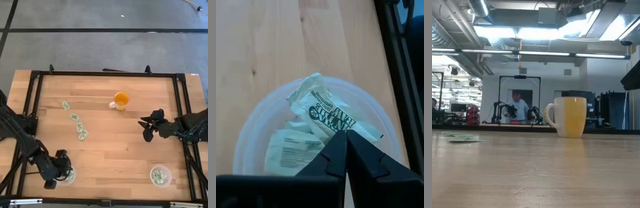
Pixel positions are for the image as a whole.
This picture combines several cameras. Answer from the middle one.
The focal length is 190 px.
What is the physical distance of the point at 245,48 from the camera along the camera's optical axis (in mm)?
174

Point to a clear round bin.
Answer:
(251, 130)

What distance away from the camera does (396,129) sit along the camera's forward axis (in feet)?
0.657

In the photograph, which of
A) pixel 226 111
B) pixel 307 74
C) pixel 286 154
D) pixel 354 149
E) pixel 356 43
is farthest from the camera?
pixel 356 43

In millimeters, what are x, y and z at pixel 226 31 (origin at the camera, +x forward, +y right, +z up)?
(172, -86, 67)

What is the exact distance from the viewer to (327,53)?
197mm

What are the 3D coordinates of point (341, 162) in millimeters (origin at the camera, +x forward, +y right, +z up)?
(67, 8, -21)

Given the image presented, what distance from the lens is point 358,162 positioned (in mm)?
74

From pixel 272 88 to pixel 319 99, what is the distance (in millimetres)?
74

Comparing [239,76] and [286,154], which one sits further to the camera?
[239,76]

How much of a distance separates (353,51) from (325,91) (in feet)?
0.360

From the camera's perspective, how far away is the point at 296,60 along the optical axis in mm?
185

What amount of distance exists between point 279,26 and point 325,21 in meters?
0.050

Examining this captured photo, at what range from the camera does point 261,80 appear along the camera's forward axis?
17.2 cm

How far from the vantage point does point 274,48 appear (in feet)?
0.595

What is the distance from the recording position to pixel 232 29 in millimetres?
174

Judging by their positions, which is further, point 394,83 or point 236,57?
point 394,83

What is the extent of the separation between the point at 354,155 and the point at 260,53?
0.454 ft
